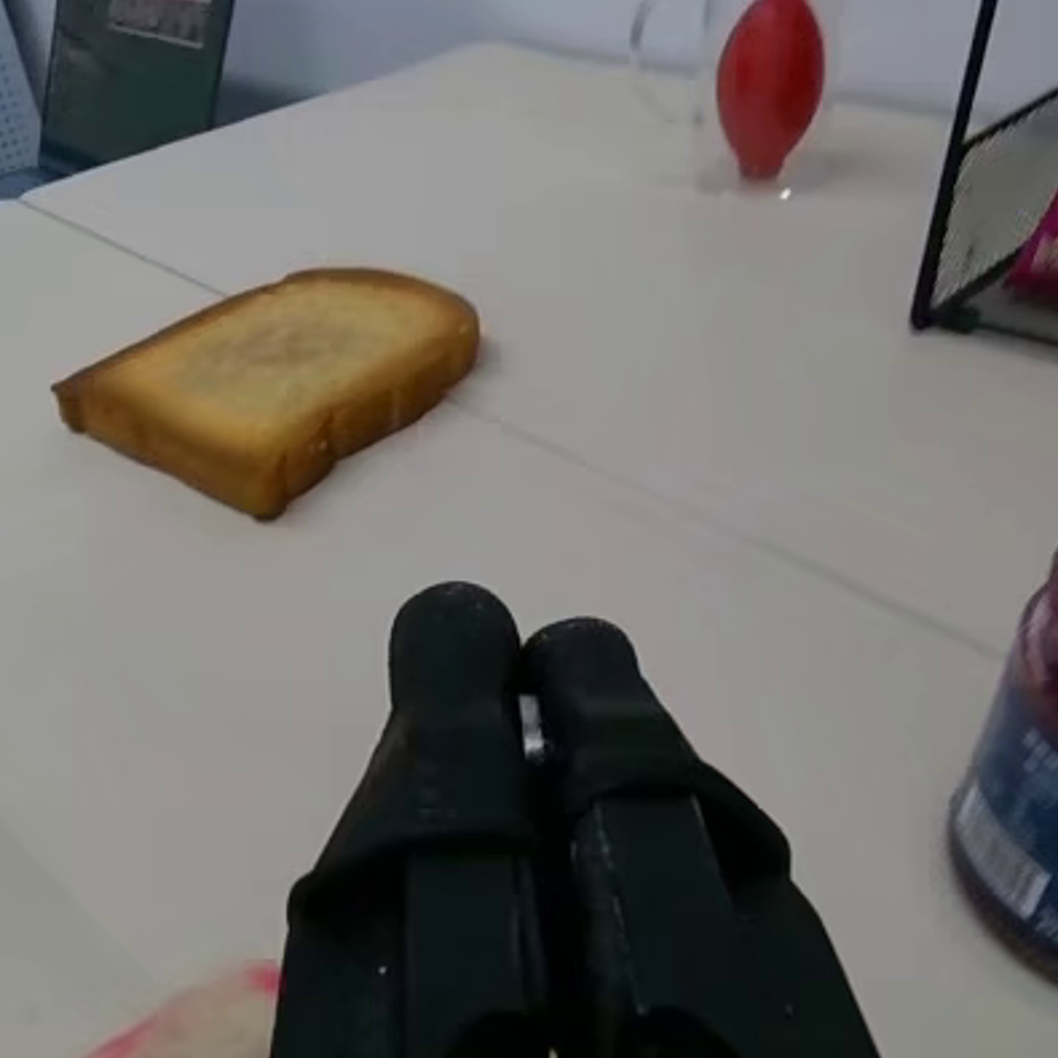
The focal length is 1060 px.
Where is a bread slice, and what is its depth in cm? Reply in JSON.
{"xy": [250, 395], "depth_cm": 36.3}
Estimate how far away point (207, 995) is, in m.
0.202
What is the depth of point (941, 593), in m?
0.280
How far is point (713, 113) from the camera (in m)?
0.499
